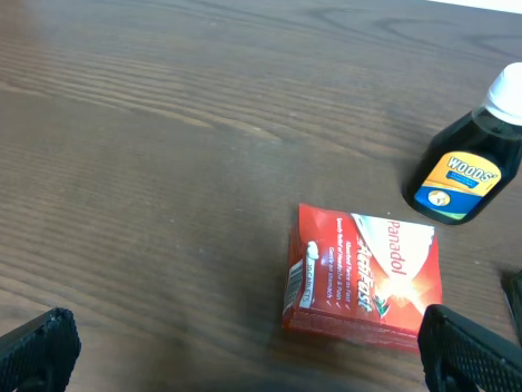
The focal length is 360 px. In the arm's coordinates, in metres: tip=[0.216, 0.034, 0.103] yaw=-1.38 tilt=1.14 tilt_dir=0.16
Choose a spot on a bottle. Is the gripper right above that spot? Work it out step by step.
Bottle: at (468, 167)
Going straight down, the gripper lands: below the image
Gap right in the image ≈ 0.145 m
Gap up in the image ≈ 0.122 m
Image right, in the arm's axes = (cos(yaw), sin(yaw)) = (cos(-1.38), sin(-1.38)) = (0.190, -0.982)
Image up, in the arm's axes = (-sin(yaw), cos(yaw)) = (0.982, 0.190)
Move = gap right * image right + gap up * image up = 0.145 * (0.190, -0.982) + 0.122 * (0.982, 0.190) = (0.147, -0.119) m
New position = tip + move = (0.216, 0.034) + (0.147, -0.119) = (0.363, -0.085) m
Length of the move = sqrt(0.147^2 + (-0.119)^2) = 0.189 m
Lined up (within 0.02 m)? 0.189 >= 0.02, so no
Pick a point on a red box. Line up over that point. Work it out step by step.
Red box: at (364, 285)
Going straight down, the gripper lands: below the image
Gap right in the image ≈ 0.073 m
Gap up in the image ≈ 0.053 m
Image right, in the arm's axes = (cos(yaw), sin(yaw)) = (cos(-1.38), sin(-1.38)) = (0.190, -0.982)
Image up, in the arm's axes = (-sin(yaw), cos(yaw)) = (0.982, 0.190)
Move = gap right * image right + gap up * image up = 0.073 * (0.190, -0.982) + 0.053 * (0.982, 0.190) = (0.066, -0.062) m
New position = tip + move = (0.216, 0.034) + (0.066, -0.062) = (0.282, -0.028) m
Length of the move = sqrt(0.066^2 + (-0.062)^2) = 0.091 m
Already lined up (within 0.02 m)? 0.091 >= 0.02, so no
